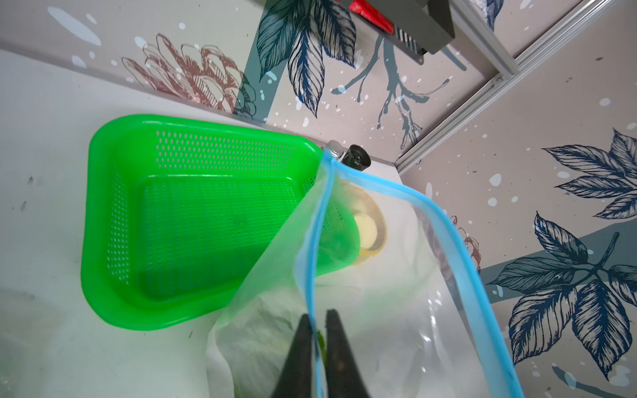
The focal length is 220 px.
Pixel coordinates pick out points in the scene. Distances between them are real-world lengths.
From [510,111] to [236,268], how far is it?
2.697 feet

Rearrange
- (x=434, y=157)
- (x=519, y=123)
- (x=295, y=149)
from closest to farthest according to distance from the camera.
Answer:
(x=295, y=149), (x=519, y=123), (x=434, y=157)

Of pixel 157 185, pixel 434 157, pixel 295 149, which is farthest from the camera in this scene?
pixel 434 157

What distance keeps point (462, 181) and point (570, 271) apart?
321 mm

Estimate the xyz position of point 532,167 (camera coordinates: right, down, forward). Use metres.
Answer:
(0.574, -0.066, 0.594)

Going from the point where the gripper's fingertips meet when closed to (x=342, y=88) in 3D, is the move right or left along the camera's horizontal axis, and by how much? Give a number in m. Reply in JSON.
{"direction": "right", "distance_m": 0.070}

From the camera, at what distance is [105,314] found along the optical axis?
0.200 m

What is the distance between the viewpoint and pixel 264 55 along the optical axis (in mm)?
504

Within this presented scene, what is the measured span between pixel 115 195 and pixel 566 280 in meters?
0.889

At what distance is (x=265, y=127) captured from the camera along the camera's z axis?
2.035 feet

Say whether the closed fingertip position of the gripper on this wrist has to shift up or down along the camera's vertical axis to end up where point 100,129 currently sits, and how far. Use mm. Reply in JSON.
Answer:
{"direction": "up", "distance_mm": 125}

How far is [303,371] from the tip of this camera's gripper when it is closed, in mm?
31

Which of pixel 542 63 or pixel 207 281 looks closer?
pixel 207 281

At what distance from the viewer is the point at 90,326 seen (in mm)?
256

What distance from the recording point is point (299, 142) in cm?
47.5

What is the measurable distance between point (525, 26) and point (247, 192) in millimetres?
788

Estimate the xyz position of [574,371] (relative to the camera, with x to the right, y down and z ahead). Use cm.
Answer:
(57.5, 37.0, 49.8)

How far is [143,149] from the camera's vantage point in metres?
0.331

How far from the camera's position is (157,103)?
0.449 m

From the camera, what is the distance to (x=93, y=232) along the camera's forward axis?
22.2 cm

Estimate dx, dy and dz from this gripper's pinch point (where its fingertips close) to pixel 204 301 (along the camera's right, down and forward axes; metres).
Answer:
(-0.126, 0.061, 0.154)

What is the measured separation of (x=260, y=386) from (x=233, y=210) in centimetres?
33.8

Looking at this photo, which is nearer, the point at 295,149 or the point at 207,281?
the point at 207,281

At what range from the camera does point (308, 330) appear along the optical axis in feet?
0.265

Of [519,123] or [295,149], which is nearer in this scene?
[295,149]

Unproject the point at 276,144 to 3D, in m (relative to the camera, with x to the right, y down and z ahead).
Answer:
(-0.082, -0.095, 0.450)

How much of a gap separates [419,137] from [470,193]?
275 millimetres
